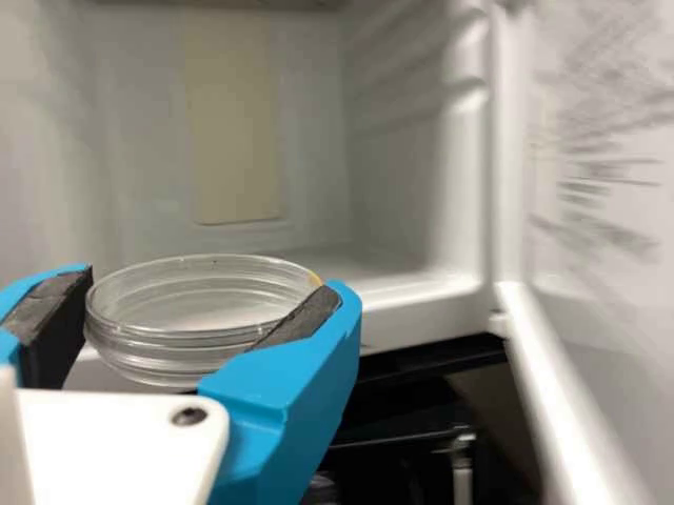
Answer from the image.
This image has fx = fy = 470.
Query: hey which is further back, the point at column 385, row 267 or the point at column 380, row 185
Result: The point at column 380, row 185.
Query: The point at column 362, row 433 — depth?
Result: 29.5 cm.
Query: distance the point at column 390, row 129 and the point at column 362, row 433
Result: 28.3 cm.
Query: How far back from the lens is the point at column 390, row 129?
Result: 45.6 cm.
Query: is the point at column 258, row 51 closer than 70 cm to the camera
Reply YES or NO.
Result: YES.
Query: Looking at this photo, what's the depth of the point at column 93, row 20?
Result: 48.7 cm.
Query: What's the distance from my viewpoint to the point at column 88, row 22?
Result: 48.4 cm.
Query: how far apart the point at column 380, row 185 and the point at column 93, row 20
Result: 33.9 cm.
